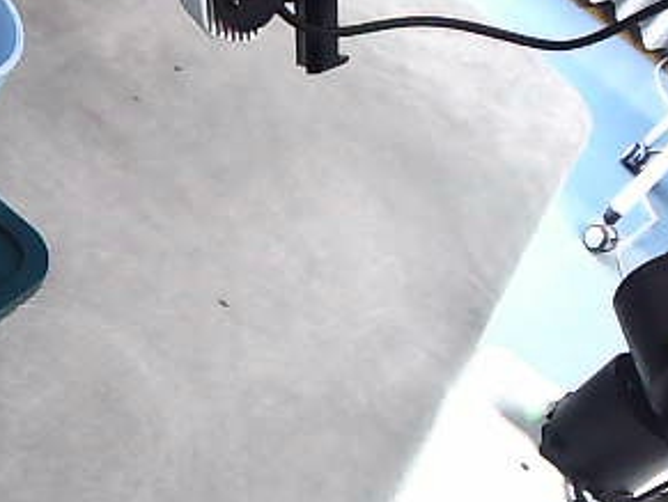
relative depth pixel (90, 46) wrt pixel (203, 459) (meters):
0.161
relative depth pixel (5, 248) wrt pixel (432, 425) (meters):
-0.084
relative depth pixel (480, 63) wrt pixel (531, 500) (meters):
0.338
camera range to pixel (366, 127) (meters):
0.726
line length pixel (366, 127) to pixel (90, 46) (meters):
0.202
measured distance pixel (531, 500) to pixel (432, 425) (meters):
0.064
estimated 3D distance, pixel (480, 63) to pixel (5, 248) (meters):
0.524
